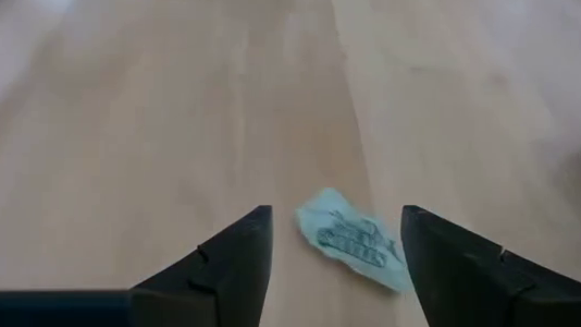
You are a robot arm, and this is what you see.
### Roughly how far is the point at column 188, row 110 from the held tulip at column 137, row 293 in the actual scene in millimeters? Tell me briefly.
I can't see the held tulip here.

